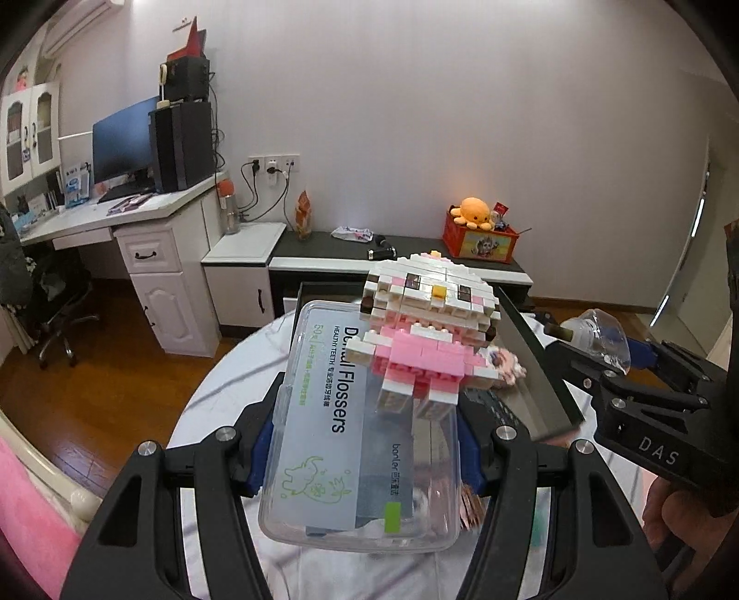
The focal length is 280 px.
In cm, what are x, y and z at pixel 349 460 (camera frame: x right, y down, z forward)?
(-0.4, 5.0, 8.0)

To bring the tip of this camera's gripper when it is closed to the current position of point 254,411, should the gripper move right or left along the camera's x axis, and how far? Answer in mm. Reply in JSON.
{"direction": "left", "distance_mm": 37}

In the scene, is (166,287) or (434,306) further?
(166,287)

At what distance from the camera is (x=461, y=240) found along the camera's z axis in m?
1.214

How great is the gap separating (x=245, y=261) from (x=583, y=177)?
1856 millimetres

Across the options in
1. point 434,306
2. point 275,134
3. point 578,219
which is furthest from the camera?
point 578,219

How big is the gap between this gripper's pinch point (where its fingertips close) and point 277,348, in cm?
22.9

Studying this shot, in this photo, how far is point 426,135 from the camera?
1121 mm

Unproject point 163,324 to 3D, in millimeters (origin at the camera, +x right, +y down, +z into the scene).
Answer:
(-889, 93, 1044)

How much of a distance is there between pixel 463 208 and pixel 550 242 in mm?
741

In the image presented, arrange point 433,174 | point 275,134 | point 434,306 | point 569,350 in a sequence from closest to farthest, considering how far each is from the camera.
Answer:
point 434,306 → point 569,350 → point 275,134 → point 433,174

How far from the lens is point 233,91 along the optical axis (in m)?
0.932

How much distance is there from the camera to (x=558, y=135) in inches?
41.34

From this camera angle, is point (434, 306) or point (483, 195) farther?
point (483, 195)

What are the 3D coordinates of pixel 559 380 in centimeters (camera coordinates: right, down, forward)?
(21.1, 8.2, 24.6)

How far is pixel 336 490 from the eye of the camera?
0.073 metres

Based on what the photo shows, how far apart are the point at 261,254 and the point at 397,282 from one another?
1119 mm

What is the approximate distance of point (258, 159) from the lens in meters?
1.153

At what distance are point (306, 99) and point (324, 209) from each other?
0.555m

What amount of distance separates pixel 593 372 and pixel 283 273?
43.48 inches

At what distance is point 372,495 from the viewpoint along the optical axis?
0.073 metres

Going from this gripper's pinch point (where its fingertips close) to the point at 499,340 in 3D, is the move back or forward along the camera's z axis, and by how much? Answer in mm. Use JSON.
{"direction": "forward", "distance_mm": 237}

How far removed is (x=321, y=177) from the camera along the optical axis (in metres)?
1.236

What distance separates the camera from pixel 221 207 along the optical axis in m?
1.153

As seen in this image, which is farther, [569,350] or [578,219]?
[578,219]

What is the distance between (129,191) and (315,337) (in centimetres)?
147.0

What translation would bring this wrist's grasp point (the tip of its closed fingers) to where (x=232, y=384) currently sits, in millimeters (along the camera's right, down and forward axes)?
(-144, 54, 152)
